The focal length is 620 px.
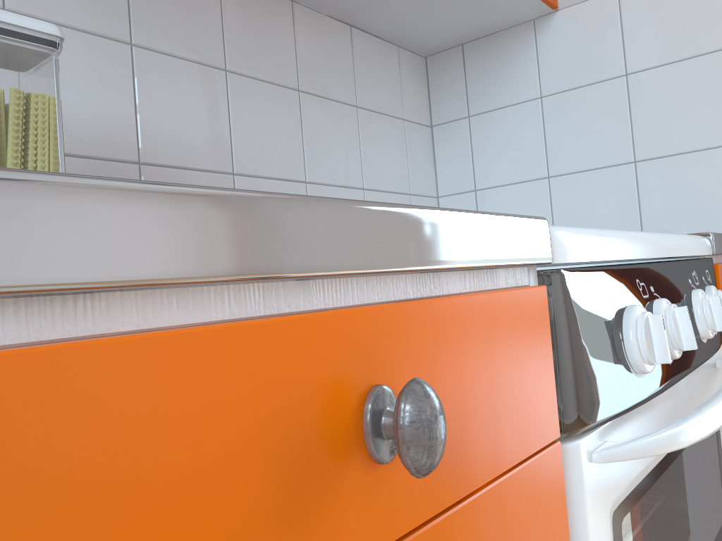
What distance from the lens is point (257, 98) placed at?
116 cm

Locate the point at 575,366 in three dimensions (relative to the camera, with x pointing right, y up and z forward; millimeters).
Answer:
(168, -74, 450)

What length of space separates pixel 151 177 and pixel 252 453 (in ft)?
2.72

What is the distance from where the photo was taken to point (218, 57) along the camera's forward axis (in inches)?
43.3

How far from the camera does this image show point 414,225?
305mm

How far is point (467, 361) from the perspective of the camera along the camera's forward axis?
0.33 metres

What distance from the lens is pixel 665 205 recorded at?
1280 mm

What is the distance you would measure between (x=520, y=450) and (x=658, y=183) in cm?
110

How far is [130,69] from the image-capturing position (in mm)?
961

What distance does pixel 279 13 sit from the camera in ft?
4.03

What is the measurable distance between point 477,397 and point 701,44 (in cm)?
121

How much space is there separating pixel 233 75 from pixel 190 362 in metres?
1.01

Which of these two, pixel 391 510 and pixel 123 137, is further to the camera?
pixel 123 137

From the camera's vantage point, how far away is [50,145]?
64cm

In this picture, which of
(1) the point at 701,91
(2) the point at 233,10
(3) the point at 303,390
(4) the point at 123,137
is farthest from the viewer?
(1) the point at 701,91

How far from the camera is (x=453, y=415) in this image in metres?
0.32

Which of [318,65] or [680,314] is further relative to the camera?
[318,65]

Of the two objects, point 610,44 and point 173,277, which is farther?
point 610,44

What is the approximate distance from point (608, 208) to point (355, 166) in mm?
556

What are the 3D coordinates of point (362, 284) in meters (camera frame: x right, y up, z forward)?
(0.01, -0.01, 0.29)

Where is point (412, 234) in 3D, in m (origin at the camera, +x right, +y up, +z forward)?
(0.03, 0.01, 0.30)

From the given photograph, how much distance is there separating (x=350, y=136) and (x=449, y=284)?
41.7 inches

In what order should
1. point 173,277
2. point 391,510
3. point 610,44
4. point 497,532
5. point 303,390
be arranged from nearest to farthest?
point 173,277 < point 303,390 < point 391,510 < point 497,532 < point 610,44
